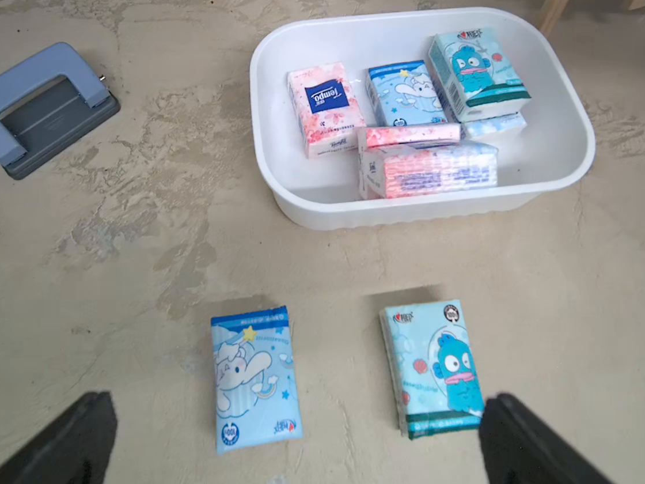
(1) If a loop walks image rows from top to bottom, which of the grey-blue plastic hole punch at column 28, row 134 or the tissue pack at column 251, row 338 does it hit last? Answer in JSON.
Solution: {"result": "the tissue pack"}
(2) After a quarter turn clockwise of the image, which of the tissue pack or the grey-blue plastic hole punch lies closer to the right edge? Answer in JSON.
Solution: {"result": "the grey-blue plastic hole punch"}
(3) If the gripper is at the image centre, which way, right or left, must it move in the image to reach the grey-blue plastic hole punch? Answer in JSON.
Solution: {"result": "left"}
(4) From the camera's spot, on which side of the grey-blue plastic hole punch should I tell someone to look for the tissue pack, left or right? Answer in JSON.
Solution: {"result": "right"}
